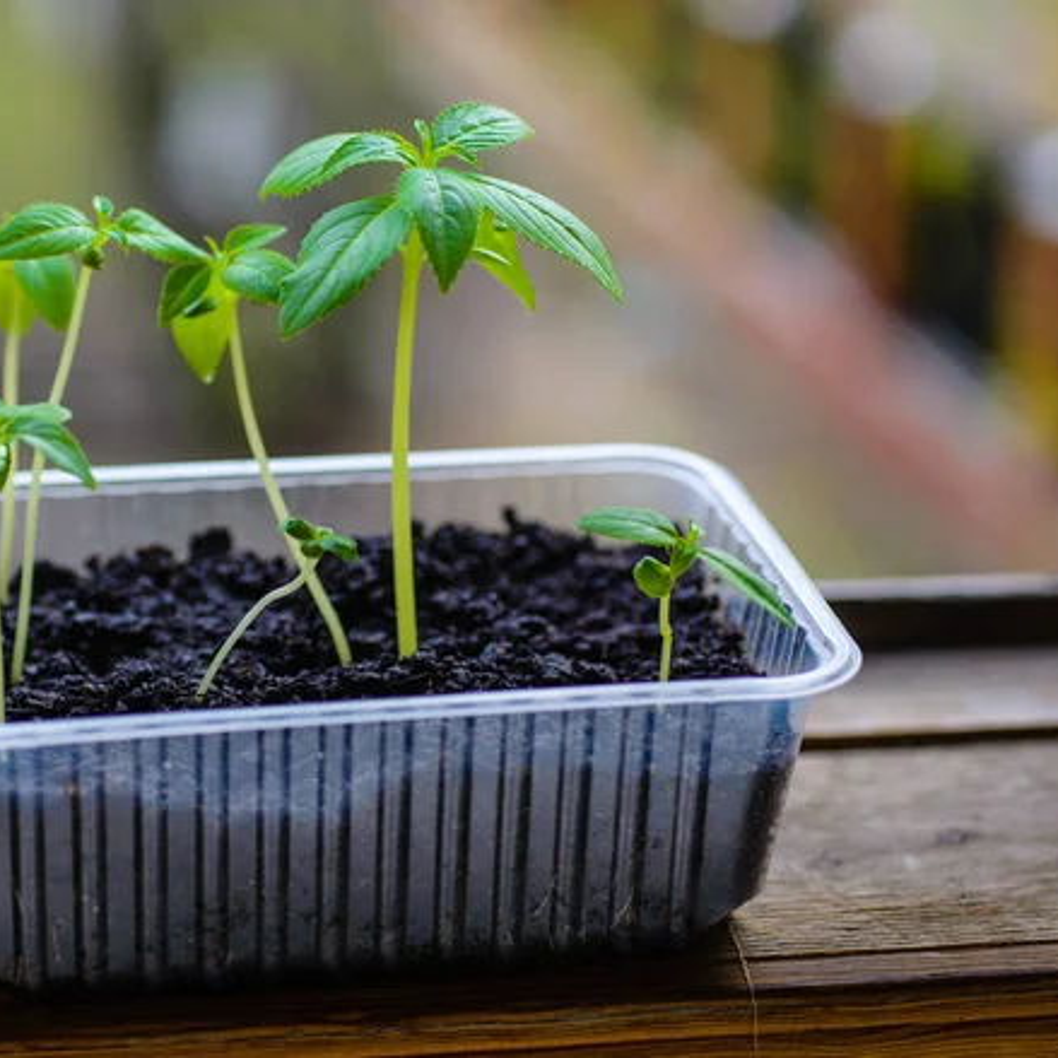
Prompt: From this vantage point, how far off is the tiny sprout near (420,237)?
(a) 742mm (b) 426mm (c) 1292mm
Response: b

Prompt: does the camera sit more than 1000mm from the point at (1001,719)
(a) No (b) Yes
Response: a

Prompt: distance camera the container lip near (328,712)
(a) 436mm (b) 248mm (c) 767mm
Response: a

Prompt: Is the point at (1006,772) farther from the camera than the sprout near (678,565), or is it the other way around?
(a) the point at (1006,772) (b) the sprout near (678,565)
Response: a

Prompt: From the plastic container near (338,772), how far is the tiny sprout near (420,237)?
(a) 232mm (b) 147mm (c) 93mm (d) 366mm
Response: c

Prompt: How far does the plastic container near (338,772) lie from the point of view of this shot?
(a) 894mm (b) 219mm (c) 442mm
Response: c

